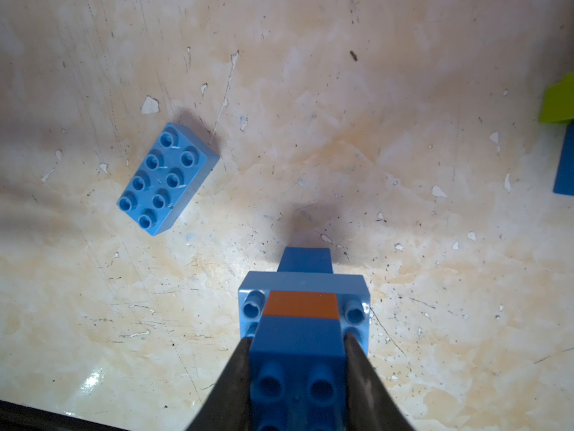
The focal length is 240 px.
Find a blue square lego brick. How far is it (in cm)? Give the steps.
Position in the image: (178, 162)
Edges: (136, 221), (196, 136)
Size in pixels = √((196 - 136)² + (221 - 136)²) = 104 px
True size ≈ 6.3 cm
Depth = focal length × true size / size in pixels = 240 × 6.3 / 104 = 14.5 cm
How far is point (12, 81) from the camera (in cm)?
17.2
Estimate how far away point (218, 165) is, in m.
0.169
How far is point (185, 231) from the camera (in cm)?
17.9
